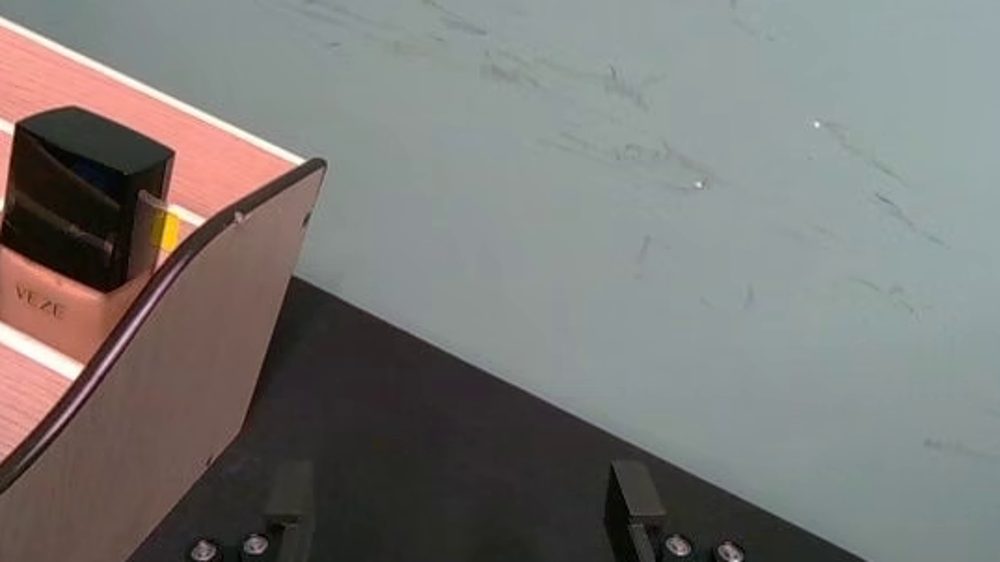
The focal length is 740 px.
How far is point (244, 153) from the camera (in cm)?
27.3
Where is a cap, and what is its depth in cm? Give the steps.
Position in the image: (86, 183)
Edges: (71, 278), (99, 115)
Size in the image = √((99 - 71)² + (278 - 115)²) = 165 px
Real size ≈ 4.8 cm
Distance = focal length · real size / size in the image = 740 · 4.8 / 165 = 21.5 cm
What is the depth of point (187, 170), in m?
0.283
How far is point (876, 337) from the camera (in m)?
0.390
